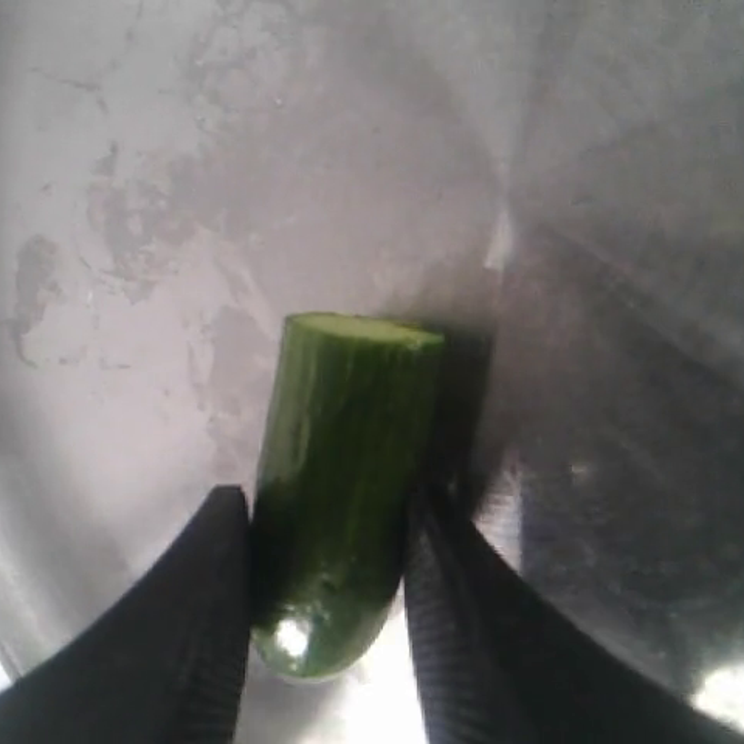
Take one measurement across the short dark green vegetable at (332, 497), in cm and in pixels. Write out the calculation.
True span ≈ 2.2 cm
Opposite edges: (256, 484), (406, 510)
Span in pixels = sqrt((406 - 256)^2 + (510 - 484)^2) = 152 px
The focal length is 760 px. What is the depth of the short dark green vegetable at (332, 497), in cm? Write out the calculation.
Distance = focal length * true span / span in pixels = 760 * 2.2 / 152 = 11.0 cm
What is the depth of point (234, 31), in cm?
13.8
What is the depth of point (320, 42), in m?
0.131
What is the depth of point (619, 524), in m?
0.114
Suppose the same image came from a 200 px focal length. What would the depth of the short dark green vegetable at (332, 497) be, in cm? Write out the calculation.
Distance = focal length * true span / span in pixels = 200 * 2.2 / 152 = 2.9 cm
